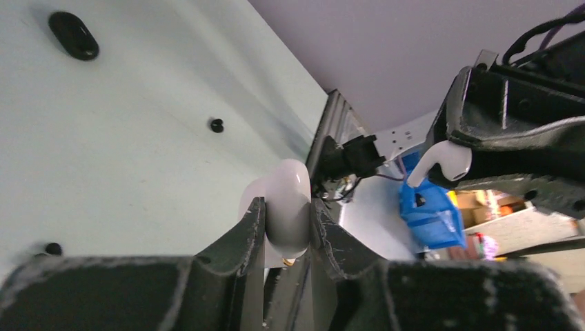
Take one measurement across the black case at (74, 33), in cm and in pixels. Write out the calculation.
Real span ≈ 3.9 cm
Endpoints: (60, 45), (85, 26)
Span in pixels = √((85 − 60)² + (45 − 26)²) = 31 px
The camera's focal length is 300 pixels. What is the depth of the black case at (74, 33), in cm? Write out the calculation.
Distance = focal length × real span ÷ span in pixels = 300 × 3.9 ÷ 31 = 37.7 cm
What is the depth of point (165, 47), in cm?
50.1
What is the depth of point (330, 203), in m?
0.686
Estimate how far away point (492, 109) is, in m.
0.168
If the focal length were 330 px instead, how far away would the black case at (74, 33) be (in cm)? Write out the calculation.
Distance = focal length × real span ÷ span in pixels = 330 × 3.9 ÷ 31 = 41.5 cm
